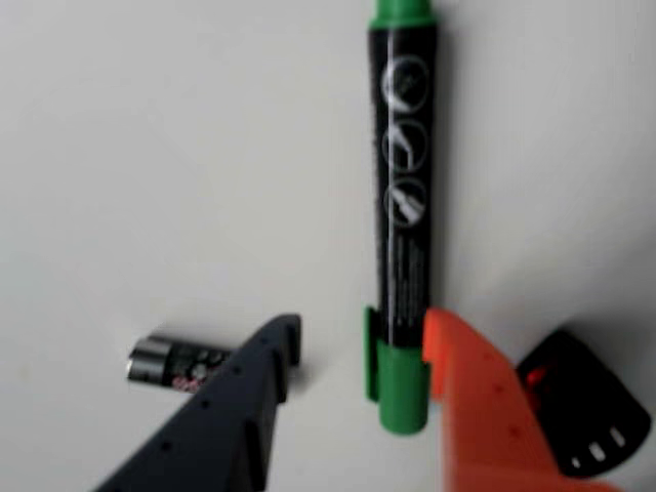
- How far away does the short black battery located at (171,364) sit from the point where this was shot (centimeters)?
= 23.1
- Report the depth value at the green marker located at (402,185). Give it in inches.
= 8.0
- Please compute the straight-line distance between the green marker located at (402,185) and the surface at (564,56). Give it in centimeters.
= 4.7
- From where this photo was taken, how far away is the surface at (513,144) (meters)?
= 0.211
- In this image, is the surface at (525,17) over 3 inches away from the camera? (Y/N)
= Y
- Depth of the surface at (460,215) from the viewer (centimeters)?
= 21.8
